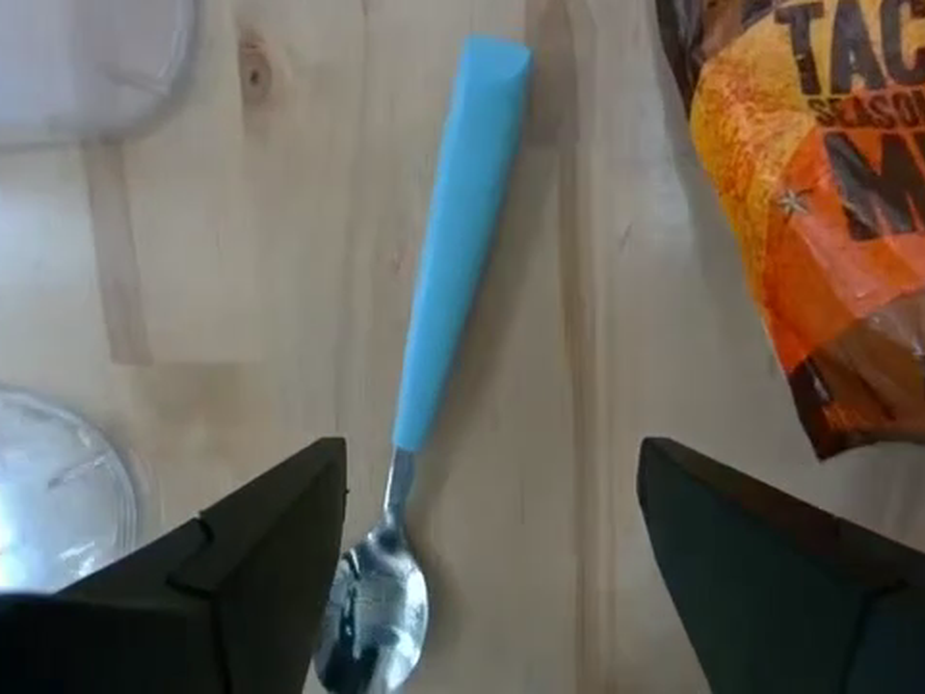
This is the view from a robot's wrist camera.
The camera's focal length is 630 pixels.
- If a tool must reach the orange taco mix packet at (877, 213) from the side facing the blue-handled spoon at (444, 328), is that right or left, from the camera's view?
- left
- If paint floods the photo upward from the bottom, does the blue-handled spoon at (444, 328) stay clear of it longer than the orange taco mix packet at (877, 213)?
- no
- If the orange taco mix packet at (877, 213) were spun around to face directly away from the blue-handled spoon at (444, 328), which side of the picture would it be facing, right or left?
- right
